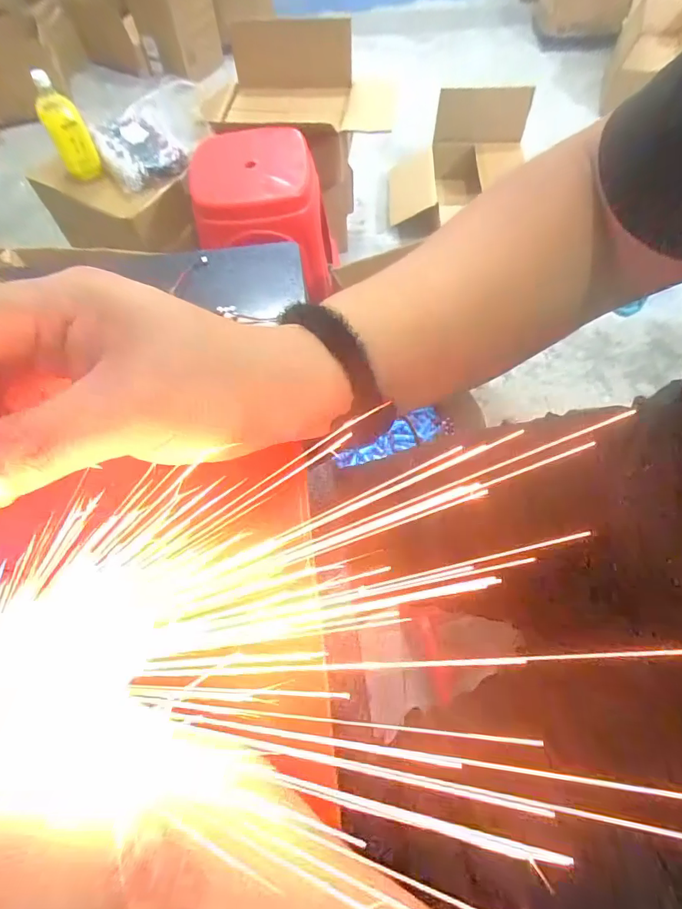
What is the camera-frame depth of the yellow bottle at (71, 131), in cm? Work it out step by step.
Opposite edges: (33, 68), (94, 180)
Actual span parallel to the image plane ≈ 28.5 cm
Span in the image = √((94 - 33)² + (180 - 68)²) = 128 px
Focal length ≈ 440 px
Distance from the camera = focal length · actual span / span in the image = 440 · 28.5 / 128 = 98.0 cm
